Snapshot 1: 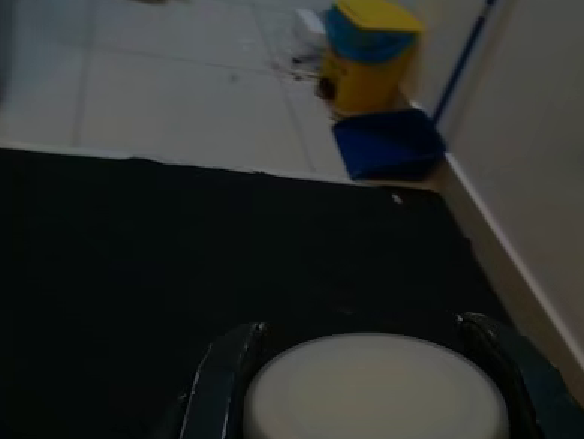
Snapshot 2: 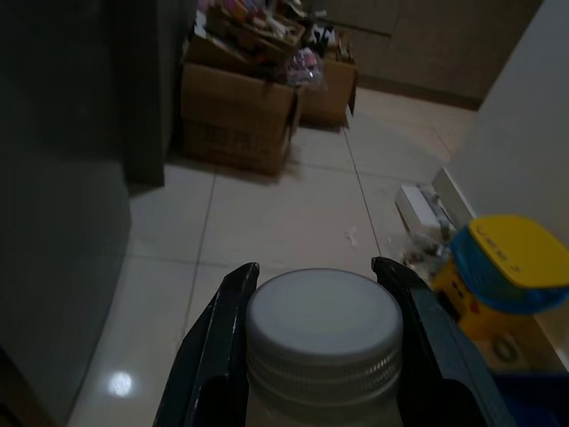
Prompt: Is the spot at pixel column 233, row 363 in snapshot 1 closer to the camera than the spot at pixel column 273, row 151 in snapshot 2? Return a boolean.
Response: True

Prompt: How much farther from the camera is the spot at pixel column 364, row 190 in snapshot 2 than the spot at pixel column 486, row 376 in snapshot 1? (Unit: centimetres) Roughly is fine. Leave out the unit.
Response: 125

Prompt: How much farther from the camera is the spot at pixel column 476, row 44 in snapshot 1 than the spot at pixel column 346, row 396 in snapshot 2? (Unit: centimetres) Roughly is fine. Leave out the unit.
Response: 133

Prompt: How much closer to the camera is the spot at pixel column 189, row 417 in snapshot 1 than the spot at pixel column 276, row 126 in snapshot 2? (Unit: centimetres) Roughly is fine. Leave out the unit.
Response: 105

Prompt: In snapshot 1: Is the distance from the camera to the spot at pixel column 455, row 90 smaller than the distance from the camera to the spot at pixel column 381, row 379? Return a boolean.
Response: False

